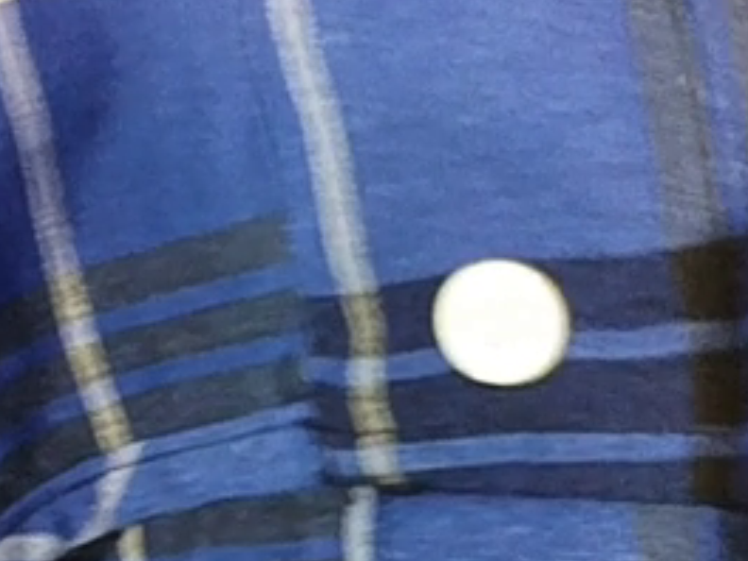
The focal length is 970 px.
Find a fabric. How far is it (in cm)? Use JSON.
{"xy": [24, 545], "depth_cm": 11.2}
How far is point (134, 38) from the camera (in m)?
0.10
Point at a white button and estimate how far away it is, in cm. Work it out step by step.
Location: (502, 315)
Edge pixels: (434, 324), (568, 324)
Apparent size = 568 - 434 = 134 px
Actual size ≈ 1.4 cm
Depth = focal length × actual size / apparent size = 970 × 1.4 / 134 = 10.1 cm
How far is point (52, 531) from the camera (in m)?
0.11
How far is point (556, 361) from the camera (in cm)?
10.1
